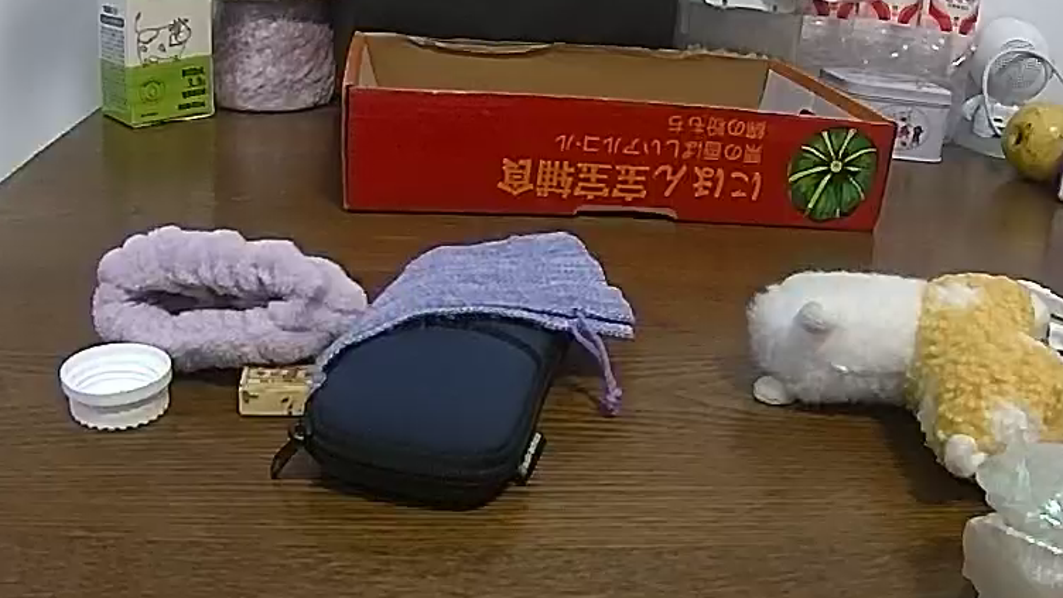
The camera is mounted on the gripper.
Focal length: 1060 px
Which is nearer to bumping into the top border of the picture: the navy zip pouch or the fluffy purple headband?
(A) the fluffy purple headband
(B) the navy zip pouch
(A) the fluffy purple headband

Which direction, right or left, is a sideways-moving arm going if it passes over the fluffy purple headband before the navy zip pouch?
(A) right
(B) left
(A) right

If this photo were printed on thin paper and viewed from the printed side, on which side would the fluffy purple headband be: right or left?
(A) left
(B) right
(A) left

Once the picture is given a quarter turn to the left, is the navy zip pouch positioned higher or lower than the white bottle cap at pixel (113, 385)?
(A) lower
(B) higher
(B) higher

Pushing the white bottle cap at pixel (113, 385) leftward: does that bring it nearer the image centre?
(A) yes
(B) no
(B) no

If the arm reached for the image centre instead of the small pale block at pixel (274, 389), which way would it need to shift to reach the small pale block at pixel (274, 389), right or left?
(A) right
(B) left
(B) left

